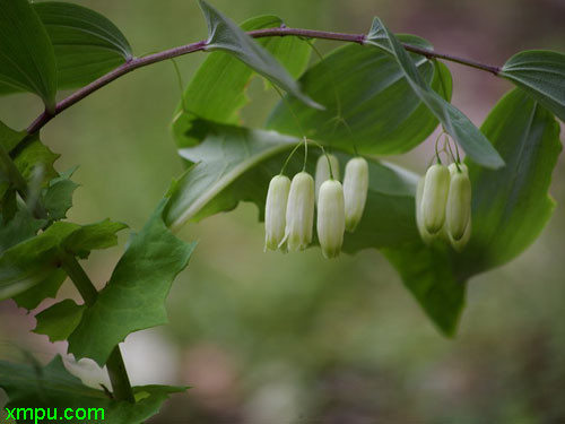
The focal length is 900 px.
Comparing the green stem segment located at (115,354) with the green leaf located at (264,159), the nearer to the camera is the green stem segment.
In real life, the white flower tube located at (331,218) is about 20 mm long.
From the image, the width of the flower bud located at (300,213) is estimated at 7 mm.
